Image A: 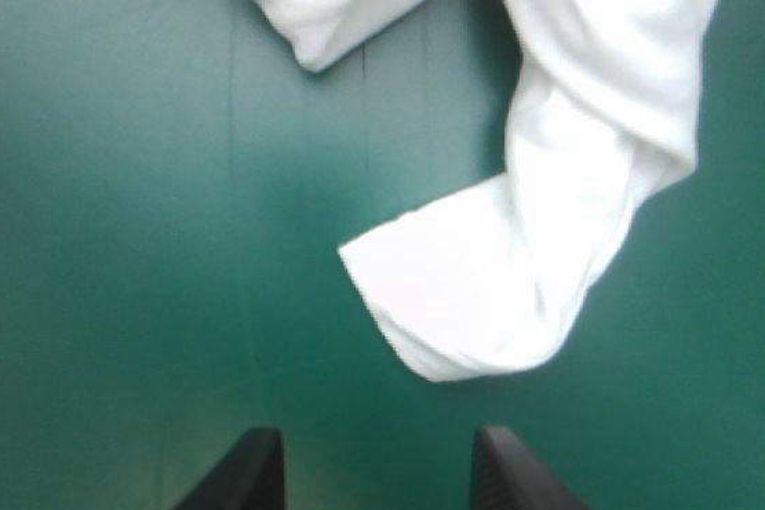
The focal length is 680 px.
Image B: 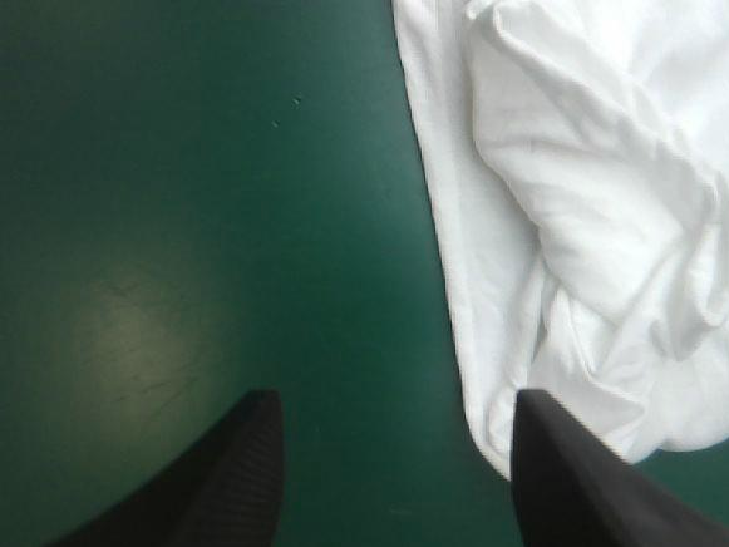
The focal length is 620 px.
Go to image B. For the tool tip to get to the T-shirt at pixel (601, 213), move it 8 cm to the right, 1 cm up and 13 cm forward.
